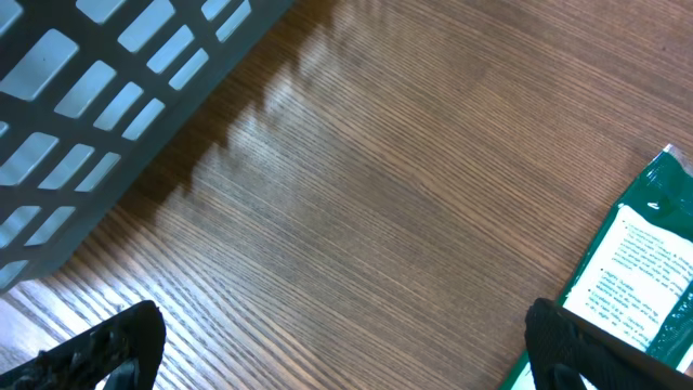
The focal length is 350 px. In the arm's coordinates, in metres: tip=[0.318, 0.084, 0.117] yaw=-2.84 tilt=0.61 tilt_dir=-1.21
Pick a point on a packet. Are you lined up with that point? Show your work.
Packet: at (629, 287)
Spot straight below the gripper: (354, 280)
Error right in the image ≈ 0.162 m
Error up in the image ≈ -0.002 m
Image right, in the arm's axes = (cos(yaw), sin(yaw)) = (cos(-2.84), sin(-2.84)) = (-0.955, -0.297)
Image up, in the arm's axes = (-sin(yaw), cos(yaw)) = (0.297, -0.955)
Move = error right × image right + error up × image up = 0.162 × (-0.955, -0.297) + (-0.002) × (0.297, -0.955) = (-0.155, -0.046) m
Target = tip + move = (0.318, 0.084) + (-0.155, -0.046) = (0.163, 0.038) m
Length of the move = √((-0.155)² + (-0.046)²) = 0.162 m
Lined up (within 0.02 m)? 0.162 ≥ 0.02, so no
